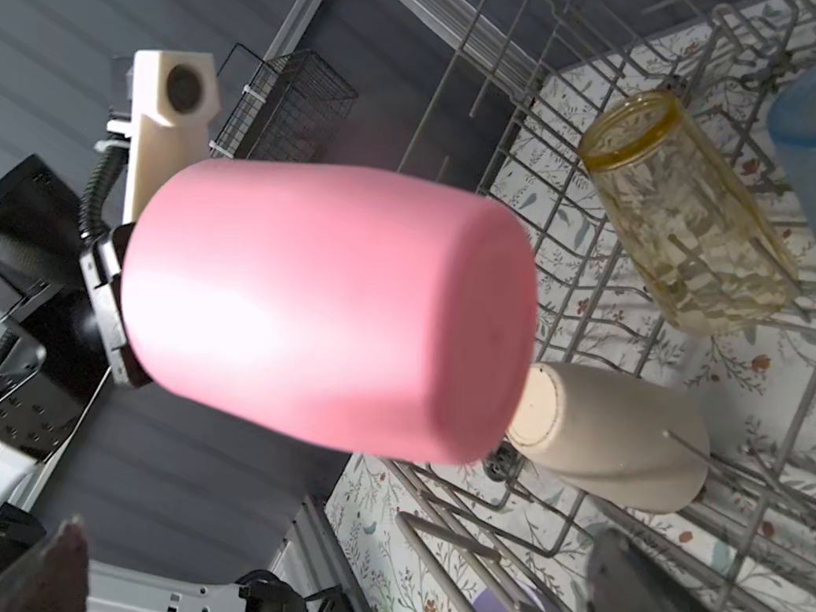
Calling sorted(objects, key=lambda o: o.y) on pixel coordinates with y pointing down, which is first, the pink cup near (320, 317) or the amber cup near (683, 219)? -> The amber cup.
If the amber cup near (683, 219) switched sides relative to the gripper, would it end up on the camera's right? -> No.
A pointer held at the pink cup near (320, 317) should indicate the amber cup near (683, 219). Which way in the image does it aim horizontally, right or left? -> Right.
Would the amber cup near (683, 219) take up less of the picture if it were relocated to the pink cup near (320, 317)'s position? -> No.
Compared with the amber cup near (683, 219), does the pink cup near (320, 317) have more room between it and the photo's bottom edge? -> No.
